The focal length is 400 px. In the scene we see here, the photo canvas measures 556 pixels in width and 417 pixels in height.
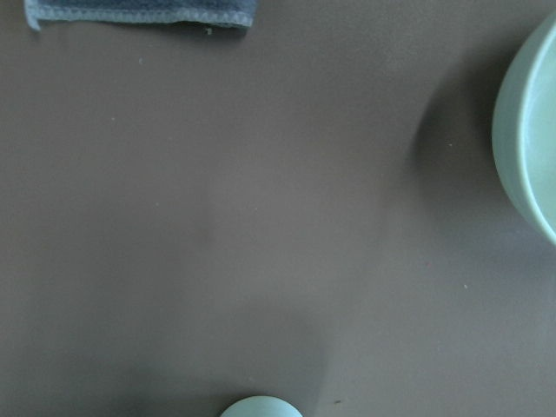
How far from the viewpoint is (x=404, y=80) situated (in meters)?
0.21

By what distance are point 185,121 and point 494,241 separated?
181 millimetres

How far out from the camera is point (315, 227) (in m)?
0.22

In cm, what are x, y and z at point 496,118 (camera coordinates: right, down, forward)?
(10.5, -4.3, 19.3)

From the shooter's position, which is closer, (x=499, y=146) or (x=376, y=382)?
(x=499, y=146)

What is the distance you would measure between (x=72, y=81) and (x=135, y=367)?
0.16m

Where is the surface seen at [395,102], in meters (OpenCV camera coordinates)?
(0.060, -0.054, 0.208)

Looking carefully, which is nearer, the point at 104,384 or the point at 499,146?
the point at 499,146

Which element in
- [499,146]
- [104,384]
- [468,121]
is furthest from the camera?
[104,384]

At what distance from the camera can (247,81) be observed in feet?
0.66

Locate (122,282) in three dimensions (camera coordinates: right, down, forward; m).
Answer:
(-0.086, 0.041, 0.220)

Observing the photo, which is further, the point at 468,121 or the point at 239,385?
the point at 239,385

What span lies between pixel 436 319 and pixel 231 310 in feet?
0.39

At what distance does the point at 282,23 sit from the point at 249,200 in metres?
0.09

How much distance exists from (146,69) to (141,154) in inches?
1.66

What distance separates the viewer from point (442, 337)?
0.24m

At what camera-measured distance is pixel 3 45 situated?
0.635 ft

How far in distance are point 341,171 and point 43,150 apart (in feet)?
0.51

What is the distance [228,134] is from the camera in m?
0.21

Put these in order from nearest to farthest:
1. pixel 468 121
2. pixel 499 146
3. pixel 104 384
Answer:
pixel 499 146
pixel 468 121
pixel 104 384

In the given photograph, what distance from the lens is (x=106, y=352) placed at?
228 mm

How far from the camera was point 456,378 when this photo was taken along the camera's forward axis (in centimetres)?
24.2

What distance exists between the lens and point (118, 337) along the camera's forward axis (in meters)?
0.23
